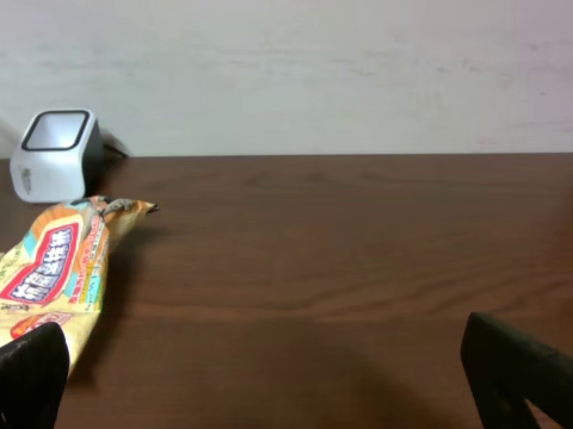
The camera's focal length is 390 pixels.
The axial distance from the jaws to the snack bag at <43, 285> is 0.182m.
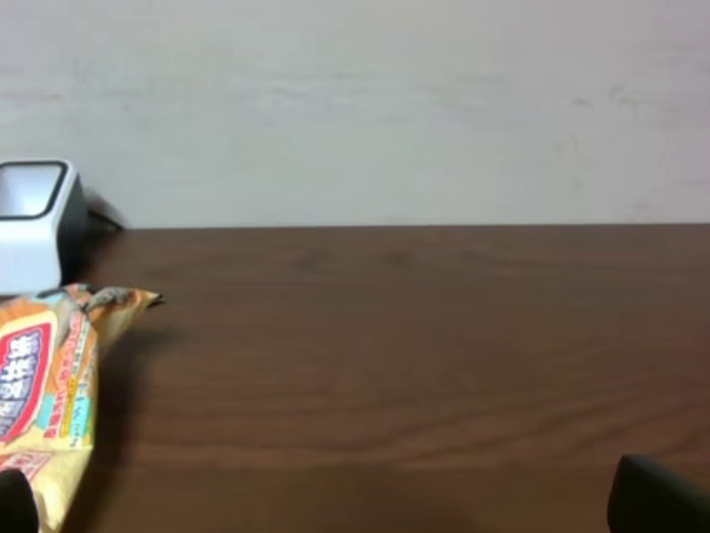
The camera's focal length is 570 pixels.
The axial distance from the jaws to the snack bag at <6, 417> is 0.181m.
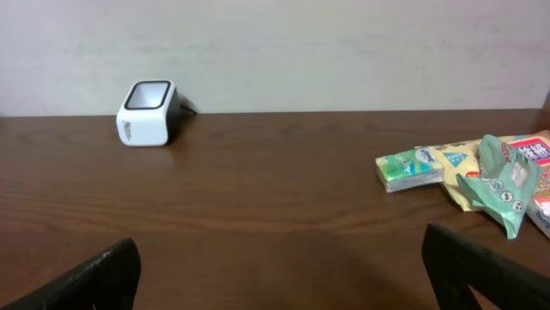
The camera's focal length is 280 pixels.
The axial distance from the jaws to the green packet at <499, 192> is 0.197m.
